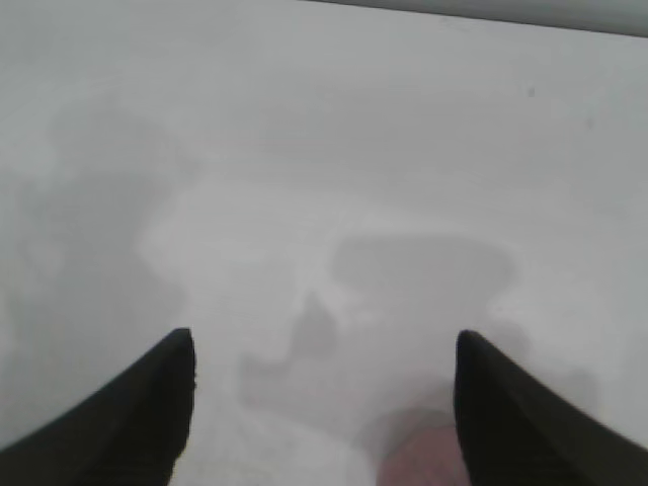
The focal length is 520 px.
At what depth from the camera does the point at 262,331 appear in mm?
304

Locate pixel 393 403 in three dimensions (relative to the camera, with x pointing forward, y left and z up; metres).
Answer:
(0.282, -0.036, -0.093)

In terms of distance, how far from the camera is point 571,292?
0.277 m

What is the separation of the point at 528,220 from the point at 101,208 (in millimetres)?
264

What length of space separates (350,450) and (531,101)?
22.2 cm

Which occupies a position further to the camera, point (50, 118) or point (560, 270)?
point (50, 118)

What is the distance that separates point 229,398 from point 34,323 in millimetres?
138

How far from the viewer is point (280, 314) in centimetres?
30.4

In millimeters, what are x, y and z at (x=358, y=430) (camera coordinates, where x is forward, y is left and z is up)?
(282, -17, -108)

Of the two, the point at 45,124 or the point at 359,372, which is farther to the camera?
the point at 45,124

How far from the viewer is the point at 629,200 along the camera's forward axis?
0.279 meters

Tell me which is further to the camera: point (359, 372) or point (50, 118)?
point (50, 118)

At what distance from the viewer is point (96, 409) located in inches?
3.35

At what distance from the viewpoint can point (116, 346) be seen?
1.043 ft

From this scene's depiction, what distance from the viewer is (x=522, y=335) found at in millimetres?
277

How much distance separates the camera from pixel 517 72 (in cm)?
31.1

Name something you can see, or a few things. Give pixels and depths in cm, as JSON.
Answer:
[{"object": "peach", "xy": [425, 461], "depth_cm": 27.2}]

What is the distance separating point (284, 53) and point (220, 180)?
9.5 centimetres
